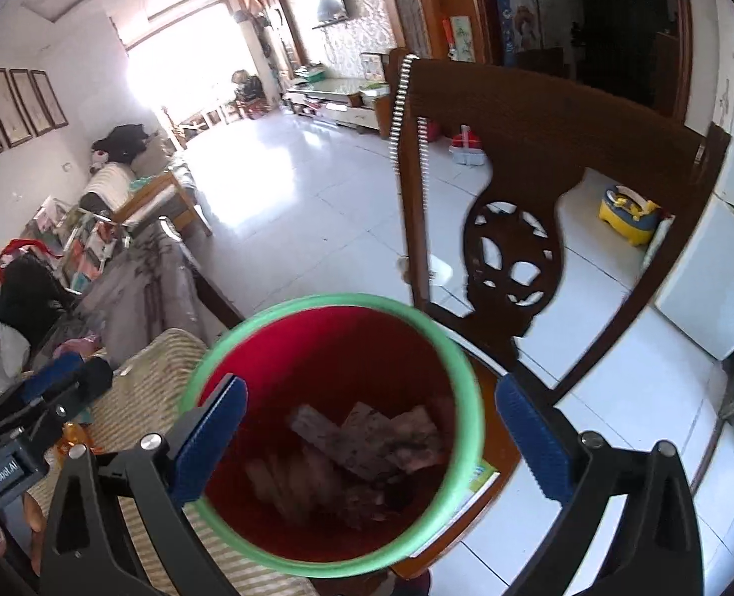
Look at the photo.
Between the crumpled paper trash seen at x=373, y=440 and the spot at pixel x=276, y=219, the object deeper in the scene is the spot at pixel x=276, y=219.
The camera is separated from the spot at pixel x=619, y=391 by 769 mm.
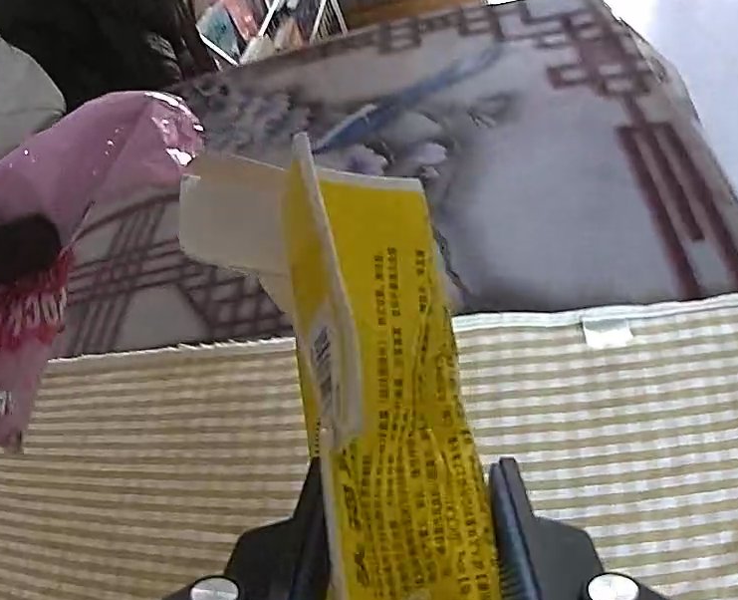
Between the yellow packet seen at x=394, y=455 and the striped mat seen at x=616, y=416, the object deeper in the scene is the striped mat.
The camera is separated from the spot at pixel x=73, y=441 by 370 mm.
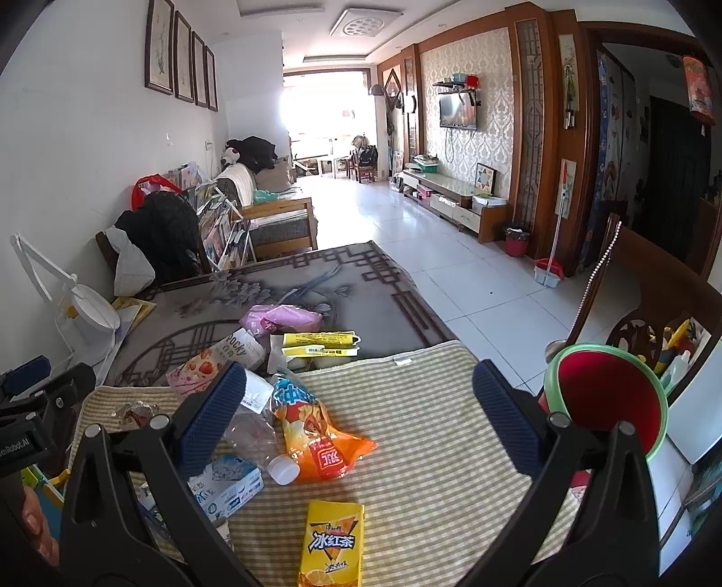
Between the blue-white box seen at x=226, y=488 and the pink Pocky box seen at x=212, y=361, the object deeper in the scene is the pink Pocky box.
The camera is separated from the orange snack bag seen at x=316, y=434 by 277 mm.
